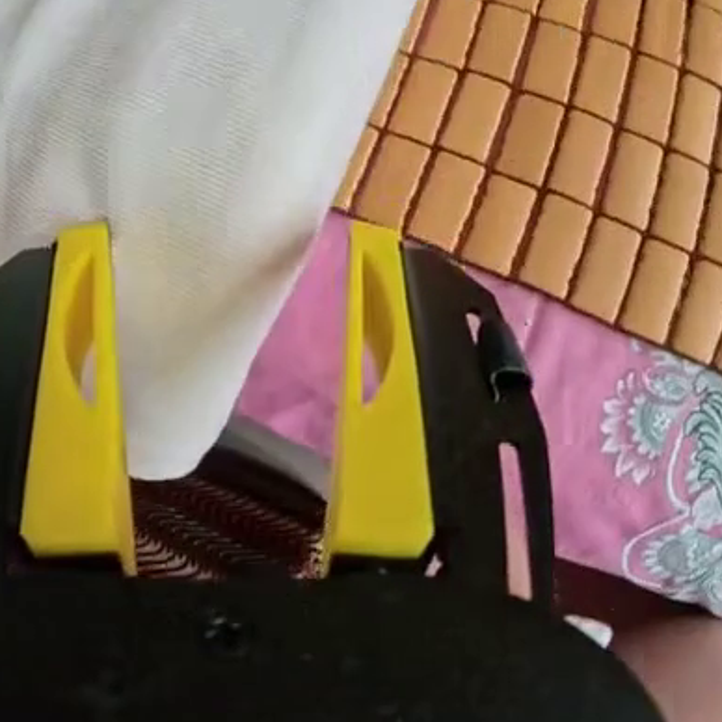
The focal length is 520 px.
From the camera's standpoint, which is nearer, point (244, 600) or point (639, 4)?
point (244, 600)

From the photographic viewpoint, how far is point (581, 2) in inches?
7.86

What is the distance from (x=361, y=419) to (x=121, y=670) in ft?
0.155

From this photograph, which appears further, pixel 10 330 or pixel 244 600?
pixel 10 330

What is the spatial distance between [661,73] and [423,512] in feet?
0.758

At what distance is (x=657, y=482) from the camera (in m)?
0.225

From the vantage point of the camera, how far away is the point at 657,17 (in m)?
0.196

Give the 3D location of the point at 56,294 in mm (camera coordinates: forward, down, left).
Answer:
(83, -10, 55)

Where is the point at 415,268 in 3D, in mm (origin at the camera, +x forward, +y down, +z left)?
(103, -18, -11)

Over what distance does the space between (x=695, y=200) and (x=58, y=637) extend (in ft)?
0.828

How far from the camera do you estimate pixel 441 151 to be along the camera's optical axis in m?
0.217

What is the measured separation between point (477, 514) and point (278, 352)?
0.582 feet

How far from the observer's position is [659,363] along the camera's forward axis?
21.3 centimetres

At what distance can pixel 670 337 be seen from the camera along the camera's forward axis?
21.3 cm

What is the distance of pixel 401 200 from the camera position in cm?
21.9

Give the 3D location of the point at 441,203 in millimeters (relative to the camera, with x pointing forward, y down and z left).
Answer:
(217, -65, -36)

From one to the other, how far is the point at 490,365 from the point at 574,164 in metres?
0.162

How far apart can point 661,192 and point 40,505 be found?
0.243 metres

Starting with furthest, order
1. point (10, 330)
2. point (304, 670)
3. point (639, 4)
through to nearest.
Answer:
1. point (639, 4)
2. point (10, 330)
3. point (304, 670)

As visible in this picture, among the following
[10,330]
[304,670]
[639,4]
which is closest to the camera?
[304,670]

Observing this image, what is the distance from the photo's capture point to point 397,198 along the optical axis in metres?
0.219

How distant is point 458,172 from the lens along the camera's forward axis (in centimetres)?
21.5

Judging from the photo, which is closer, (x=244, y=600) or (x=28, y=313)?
(x=244, y=600)
